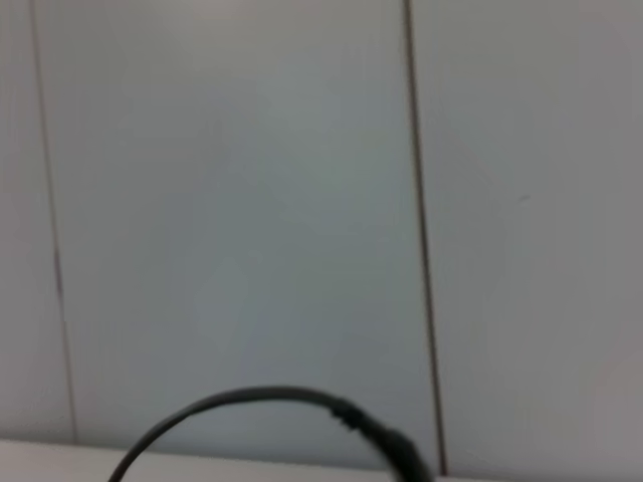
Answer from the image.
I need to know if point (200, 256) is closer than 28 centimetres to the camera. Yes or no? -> No
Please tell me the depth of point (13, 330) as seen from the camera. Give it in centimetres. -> Somewhere near 65.3 centimetres.
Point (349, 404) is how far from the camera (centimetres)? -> That's 50.7 centimetres.
